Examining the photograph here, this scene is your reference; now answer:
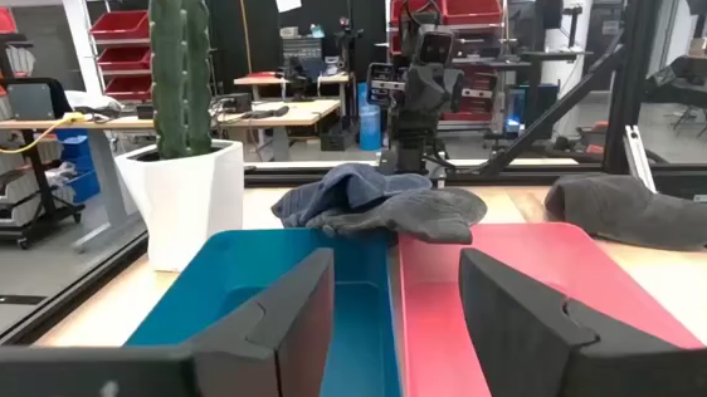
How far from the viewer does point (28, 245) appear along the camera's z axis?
8.703 feet

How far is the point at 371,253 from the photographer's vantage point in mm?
444

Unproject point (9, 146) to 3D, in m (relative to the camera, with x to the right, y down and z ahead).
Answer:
(-2.084, -0.316, 2.486)

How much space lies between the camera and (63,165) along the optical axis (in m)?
3.092

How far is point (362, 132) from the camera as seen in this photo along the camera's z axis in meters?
3.510

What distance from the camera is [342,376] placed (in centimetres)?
33.7

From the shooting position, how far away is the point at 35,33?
155.07 inches

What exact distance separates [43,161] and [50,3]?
2246mm

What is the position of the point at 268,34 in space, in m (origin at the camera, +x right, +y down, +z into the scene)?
(-0.902, -1.747, 4.345)

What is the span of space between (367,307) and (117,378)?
397 millimetres

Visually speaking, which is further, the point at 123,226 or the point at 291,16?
the point at 291,16

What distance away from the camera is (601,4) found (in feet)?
11.202

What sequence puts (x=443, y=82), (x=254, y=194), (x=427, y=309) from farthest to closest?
1. (x=254, y=194)
2. (x=443, y=82)
3. (x=427, y=309)

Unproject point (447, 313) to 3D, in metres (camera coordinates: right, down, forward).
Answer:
(0.093, 0.114, 0.402)

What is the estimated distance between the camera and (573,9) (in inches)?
135.36

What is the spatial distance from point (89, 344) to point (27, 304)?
2182 mm

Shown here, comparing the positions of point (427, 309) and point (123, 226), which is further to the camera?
point (123, 226)

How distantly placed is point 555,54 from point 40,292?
12.983 feet

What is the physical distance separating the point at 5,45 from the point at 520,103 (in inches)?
144.54

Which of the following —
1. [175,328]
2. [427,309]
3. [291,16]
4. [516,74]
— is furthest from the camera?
[291,16]

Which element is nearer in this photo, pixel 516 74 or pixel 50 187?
pixel 50 187

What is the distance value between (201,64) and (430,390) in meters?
0.420

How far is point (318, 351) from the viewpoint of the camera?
0.281 ft
